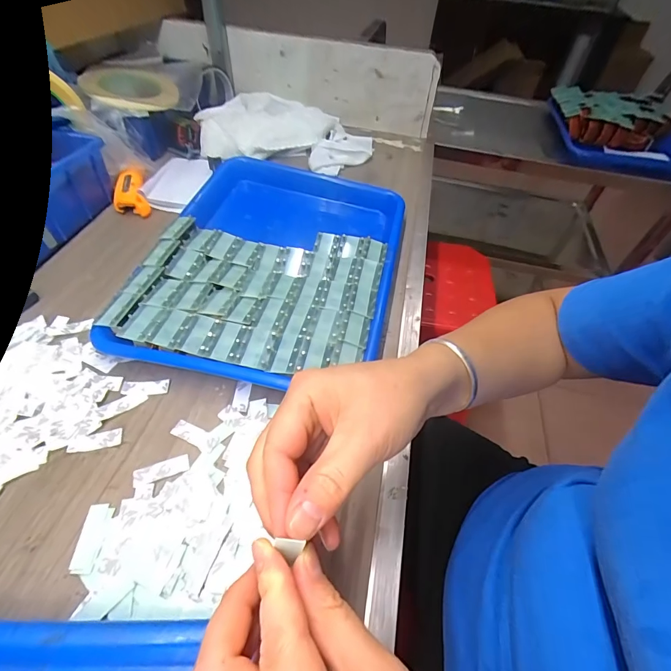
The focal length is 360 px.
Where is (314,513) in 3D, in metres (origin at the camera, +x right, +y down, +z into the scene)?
(-0.009, 0.079, 0.161)

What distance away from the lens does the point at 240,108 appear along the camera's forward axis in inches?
23.59

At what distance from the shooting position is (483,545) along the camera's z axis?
1.023 feet

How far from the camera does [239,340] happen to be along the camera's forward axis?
308 mm

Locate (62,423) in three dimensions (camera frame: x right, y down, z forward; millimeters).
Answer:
(-214, 70, 287)

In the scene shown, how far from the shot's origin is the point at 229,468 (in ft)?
0.900

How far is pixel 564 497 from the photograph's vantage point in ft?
0.902

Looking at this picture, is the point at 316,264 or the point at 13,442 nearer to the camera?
the point at 13,442

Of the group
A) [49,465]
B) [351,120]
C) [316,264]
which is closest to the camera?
[49,465]

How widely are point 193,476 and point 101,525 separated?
6.3 centimetres

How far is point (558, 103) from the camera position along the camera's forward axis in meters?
0.880

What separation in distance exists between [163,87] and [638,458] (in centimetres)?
66.6

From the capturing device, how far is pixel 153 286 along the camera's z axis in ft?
1.110

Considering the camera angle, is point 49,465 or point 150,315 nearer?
point 49,465

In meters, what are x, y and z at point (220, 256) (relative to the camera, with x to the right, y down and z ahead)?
(-0.118, -0.082, 0.375)

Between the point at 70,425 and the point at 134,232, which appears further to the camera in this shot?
the point at 134,232

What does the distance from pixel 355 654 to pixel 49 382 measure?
12.18 inches

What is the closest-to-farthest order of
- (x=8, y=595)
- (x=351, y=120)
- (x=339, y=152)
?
(x=8, y=595), (x=339, y=152), (x=351, y=120)

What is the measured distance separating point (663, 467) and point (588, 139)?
930 mm

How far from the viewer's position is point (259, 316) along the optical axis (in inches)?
12.90

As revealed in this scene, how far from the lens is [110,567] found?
228 millimetres

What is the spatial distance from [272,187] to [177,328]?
0.271 m

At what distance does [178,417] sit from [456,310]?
0.606 metres
